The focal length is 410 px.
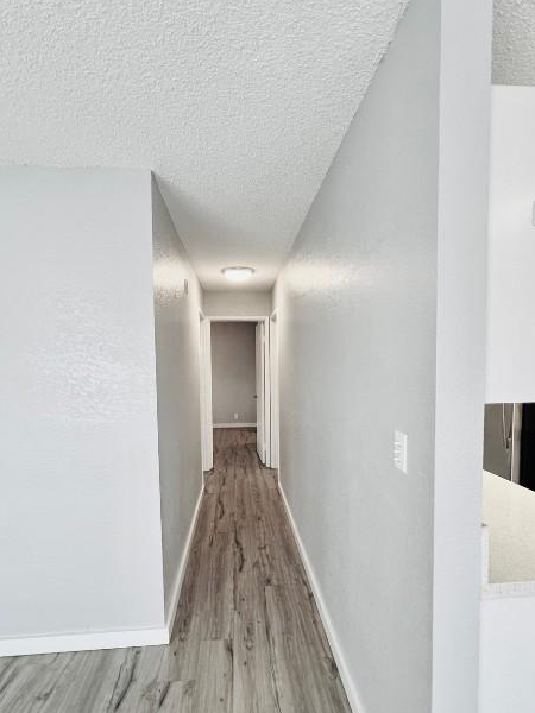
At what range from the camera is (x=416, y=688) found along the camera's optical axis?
40.5 inches

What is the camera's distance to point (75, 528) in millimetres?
1982

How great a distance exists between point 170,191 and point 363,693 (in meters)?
2.56

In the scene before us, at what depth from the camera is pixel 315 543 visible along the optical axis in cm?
240

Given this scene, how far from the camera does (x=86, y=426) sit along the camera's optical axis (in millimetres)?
2010

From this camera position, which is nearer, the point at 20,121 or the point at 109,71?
the point at 109,71

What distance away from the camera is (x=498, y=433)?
335 cm

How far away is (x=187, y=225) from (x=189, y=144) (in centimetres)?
108

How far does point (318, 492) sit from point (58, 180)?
2.13 metres

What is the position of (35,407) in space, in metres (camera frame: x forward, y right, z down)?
(1.99, -1.14, 0.25)

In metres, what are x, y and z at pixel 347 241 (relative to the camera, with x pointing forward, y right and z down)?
(1.76, 0.34, -0.48)

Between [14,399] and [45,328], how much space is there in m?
0.38

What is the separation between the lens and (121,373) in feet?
6.68

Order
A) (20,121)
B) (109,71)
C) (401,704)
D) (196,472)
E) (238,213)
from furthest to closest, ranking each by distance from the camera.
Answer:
(196,472) → (238,213) → (20,121) → (109,71) → (401,704)

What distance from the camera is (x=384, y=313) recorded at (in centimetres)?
131

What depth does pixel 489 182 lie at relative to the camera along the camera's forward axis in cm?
99

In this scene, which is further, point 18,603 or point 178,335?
point 178,335

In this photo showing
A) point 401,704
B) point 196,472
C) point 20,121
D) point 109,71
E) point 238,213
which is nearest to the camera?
point 401,704

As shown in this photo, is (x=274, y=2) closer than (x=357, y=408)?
Yes

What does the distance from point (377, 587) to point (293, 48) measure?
1753mm

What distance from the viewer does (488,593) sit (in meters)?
0.96

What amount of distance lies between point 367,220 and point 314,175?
0.86 meters

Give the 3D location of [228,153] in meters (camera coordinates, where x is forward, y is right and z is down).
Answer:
(1.96, -0.18, -0.93)
